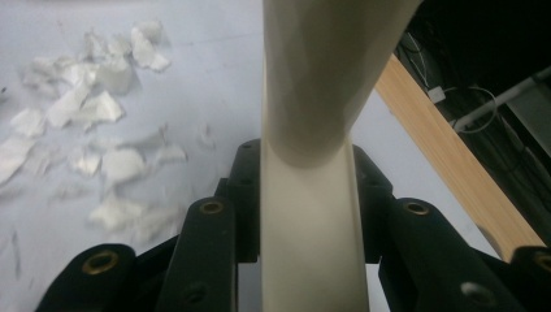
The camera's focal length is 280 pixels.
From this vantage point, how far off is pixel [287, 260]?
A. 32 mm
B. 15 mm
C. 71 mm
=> C. 71 mm
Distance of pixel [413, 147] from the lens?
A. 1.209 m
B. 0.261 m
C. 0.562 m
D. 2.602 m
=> B. 0.261 m
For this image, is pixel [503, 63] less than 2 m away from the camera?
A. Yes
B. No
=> A. Yes
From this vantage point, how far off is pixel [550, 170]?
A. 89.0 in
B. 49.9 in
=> B. 49.9 in
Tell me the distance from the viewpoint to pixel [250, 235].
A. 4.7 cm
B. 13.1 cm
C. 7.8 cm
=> C. 7.8 cm
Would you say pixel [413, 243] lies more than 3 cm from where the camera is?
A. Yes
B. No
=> A. Yes
